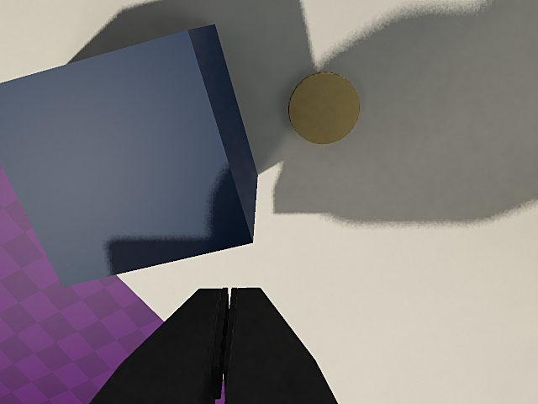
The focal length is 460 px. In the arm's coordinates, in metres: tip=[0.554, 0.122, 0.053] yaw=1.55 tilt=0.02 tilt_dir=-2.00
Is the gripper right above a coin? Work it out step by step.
Coin: pixel (324, 108)
Where the gripper would land: (239, 231)
Offset right in the image ≈ 0.029 m
Offset up in the image ≈ 0.046 m
Image right, in the arm's axes = (cos(yaw), sin(yaw)) = (cos(1.55), sin(1.55)) = (0.021, 1.000)
Image up, in the arm's axes = (-sin(yaw), cos(yaw)) = (-1.000, 0.021)
Move = offset right × image right + offset up × image up = 0.029 × (0.021, 1.000) + 0.046 × (-1.000, 0.021) = (-0.045, 0.030) m
New position = tip + move = (0.554, 0.122) + (-0.045, 0.030) = (0.509, 0.152) m
Distance to move = √((-0.045)² + 0.030²) = 0.054 m
Lined up (within 0.02 m)? 0.054 ≥ 0.02, so no
